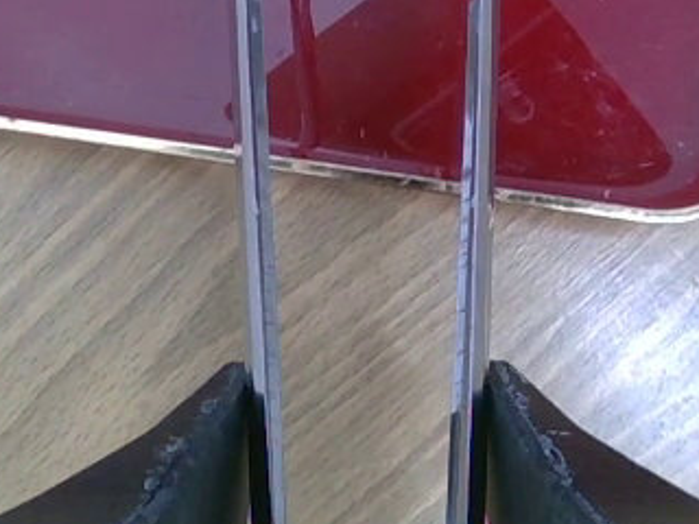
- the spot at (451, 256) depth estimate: 20 centimeters.
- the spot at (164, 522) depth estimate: 9 centimeters.
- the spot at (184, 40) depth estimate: 20 centimeters.
